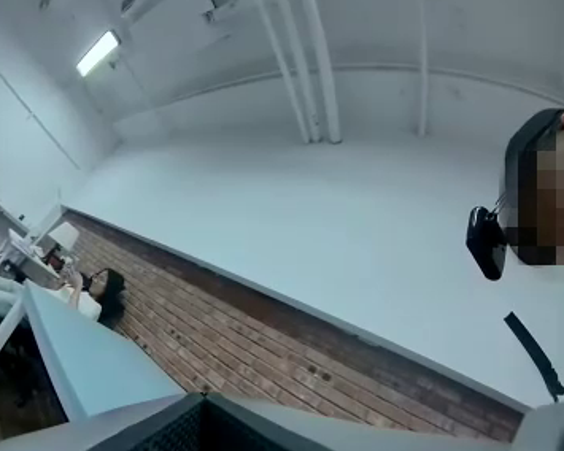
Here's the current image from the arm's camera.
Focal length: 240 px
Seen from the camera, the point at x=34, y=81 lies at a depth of 92 inches.
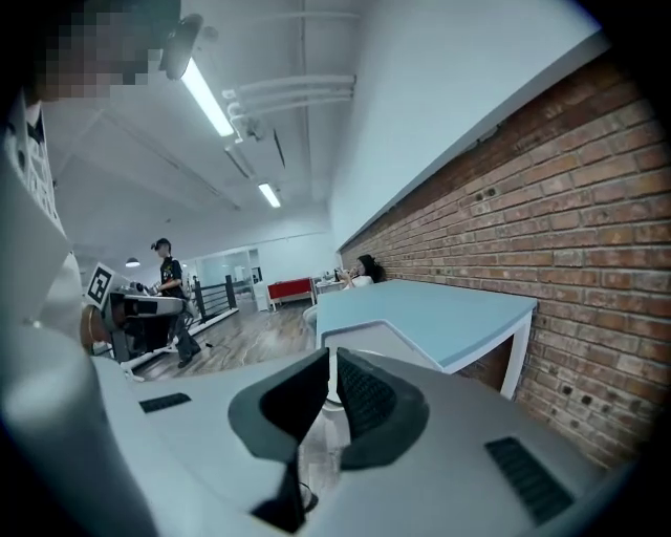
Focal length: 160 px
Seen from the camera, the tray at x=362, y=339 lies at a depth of 18 inches.
